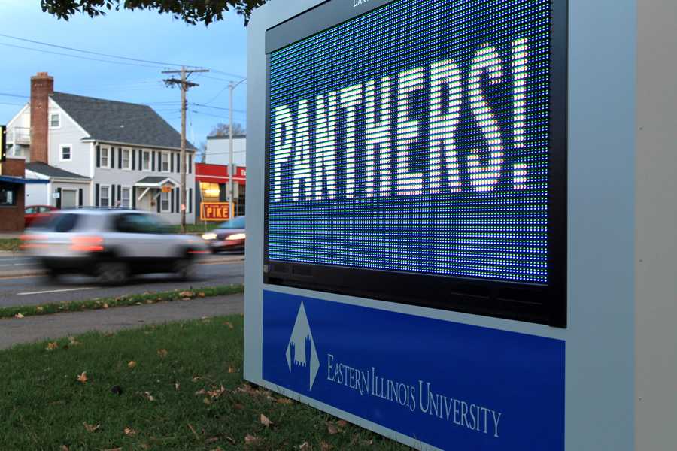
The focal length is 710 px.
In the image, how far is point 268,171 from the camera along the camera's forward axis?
575 centimetres

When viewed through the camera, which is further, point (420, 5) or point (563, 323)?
point (420, 5)

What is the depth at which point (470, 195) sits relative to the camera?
3.77 m

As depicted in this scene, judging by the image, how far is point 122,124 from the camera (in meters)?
57.8

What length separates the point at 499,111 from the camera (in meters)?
3.58

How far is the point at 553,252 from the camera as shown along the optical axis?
3.25 m

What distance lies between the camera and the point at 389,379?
4.30m

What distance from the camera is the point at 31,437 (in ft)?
14.6

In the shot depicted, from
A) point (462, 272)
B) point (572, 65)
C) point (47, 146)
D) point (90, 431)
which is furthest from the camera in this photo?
point (47, 146)

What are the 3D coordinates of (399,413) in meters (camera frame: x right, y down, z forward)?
(0.37, 1.12, 4.22)

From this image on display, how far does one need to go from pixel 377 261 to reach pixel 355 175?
623 millimetres

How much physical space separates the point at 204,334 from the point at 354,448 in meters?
4.06

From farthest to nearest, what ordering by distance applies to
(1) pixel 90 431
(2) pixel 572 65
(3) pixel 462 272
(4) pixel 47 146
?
(4) pixel 47 146
(1) pixel 90 431
(3) pixel 462 272
(2) pixel 572 65

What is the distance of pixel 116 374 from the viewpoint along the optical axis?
238 inches

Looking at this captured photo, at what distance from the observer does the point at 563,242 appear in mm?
3191

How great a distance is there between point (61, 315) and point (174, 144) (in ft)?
167

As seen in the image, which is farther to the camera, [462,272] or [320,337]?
[320,337]

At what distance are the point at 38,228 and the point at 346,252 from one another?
40.0 feet

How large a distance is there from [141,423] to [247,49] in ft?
10.5

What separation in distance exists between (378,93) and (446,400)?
193 cm

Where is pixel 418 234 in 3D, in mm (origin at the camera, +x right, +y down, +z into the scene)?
(469, 55, 4152)

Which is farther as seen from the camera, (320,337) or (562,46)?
(320,337)

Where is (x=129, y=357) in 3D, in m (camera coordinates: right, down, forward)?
(-1.99, 1.26, 6.75)
